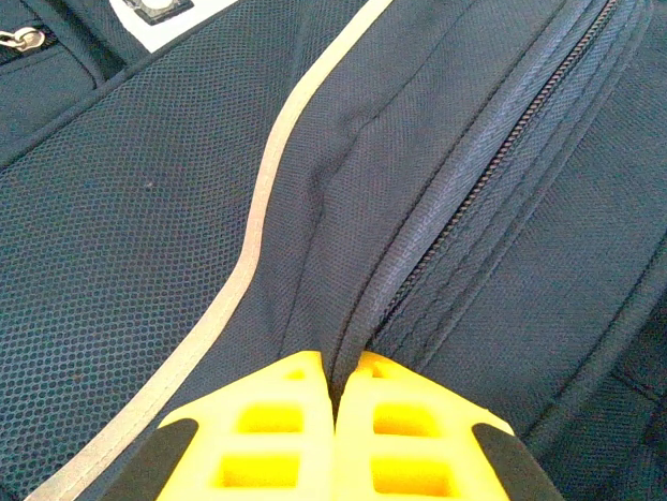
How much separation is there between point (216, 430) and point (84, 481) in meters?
0.082

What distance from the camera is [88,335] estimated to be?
0.416ft

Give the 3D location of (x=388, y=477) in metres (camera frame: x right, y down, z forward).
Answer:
(0.008, 0.033, 0.060)

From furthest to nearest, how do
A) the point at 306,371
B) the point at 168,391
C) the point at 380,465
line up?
the point at 168,391, the point at 306,371, the point at 380,465

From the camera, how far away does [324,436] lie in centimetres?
6.2

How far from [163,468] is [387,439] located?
31 mm

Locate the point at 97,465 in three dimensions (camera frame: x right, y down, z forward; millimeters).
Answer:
(-67, 60, 116)

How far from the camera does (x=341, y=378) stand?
0.265ft

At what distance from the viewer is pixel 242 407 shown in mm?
70

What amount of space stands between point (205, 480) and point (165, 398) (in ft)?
0.259

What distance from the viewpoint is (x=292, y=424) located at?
72mm

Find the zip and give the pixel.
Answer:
(493,173)

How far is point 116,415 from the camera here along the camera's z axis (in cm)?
12.1

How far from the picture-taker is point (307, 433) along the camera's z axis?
0.062m

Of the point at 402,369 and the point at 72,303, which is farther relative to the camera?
the point at 72,303

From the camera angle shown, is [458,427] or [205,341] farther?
[205,341]

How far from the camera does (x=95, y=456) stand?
4.61 inches
